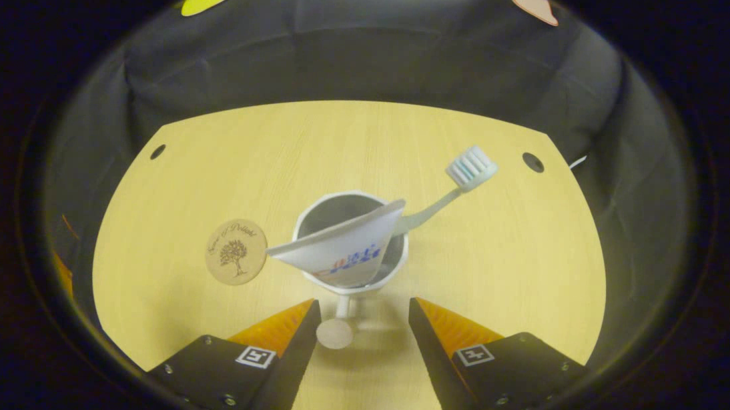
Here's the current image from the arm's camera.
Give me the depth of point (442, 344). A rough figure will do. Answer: 8 cm
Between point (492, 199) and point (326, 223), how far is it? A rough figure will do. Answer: 24 cm
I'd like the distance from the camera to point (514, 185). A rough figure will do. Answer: 28 cm
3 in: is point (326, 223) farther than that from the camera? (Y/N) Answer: Y
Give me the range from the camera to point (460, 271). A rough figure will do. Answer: 21 cm
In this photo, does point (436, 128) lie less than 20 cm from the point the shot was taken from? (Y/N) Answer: N
